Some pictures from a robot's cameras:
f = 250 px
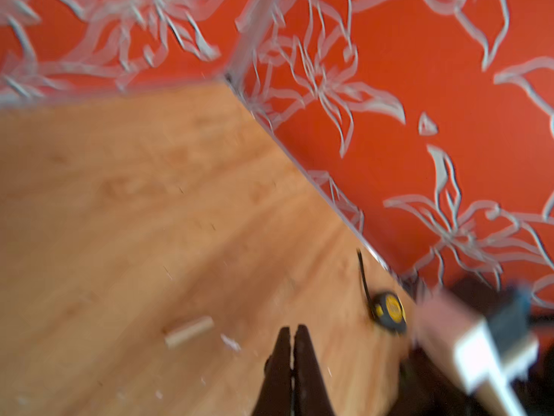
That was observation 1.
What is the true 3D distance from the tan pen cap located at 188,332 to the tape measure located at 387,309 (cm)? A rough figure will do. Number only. 37
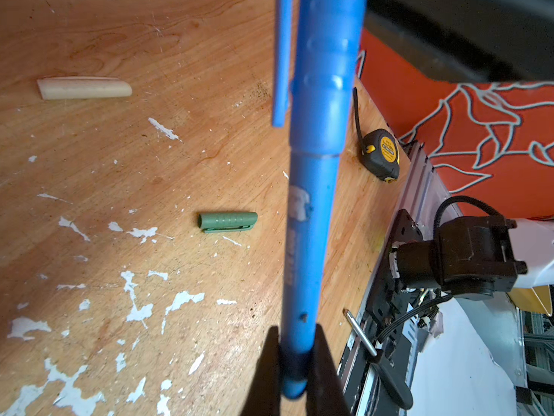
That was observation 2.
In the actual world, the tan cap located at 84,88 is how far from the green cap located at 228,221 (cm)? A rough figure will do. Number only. 15
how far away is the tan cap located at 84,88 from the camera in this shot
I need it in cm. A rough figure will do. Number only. 20
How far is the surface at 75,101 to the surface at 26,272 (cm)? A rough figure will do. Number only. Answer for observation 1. 26
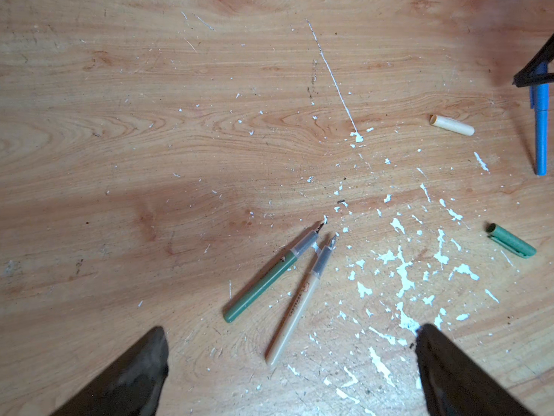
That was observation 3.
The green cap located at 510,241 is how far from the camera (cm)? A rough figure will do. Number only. 28
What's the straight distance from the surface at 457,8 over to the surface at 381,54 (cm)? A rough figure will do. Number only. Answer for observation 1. 14
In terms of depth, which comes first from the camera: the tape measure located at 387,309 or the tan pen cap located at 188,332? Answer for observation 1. tan pen cap
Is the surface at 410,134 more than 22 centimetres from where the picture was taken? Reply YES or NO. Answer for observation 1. YES
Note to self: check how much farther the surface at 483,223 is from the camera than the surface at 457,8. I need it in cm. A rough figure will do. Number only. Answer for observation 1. 12
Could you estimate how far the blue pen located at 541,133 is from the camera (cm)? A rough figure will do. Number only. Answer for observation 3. 31
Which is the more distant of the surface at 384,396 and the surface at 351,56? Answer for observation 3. surface at 351,56
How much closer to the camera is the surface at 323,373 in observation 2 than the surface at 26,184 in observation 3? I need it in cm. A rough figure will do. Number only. 16
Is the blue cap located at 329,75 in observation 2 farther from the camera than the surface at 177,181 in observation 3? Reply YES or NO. NO
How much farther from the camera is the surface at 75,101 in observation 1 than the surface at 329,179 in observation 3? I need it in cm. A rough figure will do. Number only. 12
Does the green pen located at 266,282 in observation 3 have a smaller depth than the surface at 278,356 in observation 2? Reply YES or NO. NO
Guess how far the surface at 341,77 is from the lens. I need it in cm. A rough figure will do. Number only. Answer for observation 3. 32
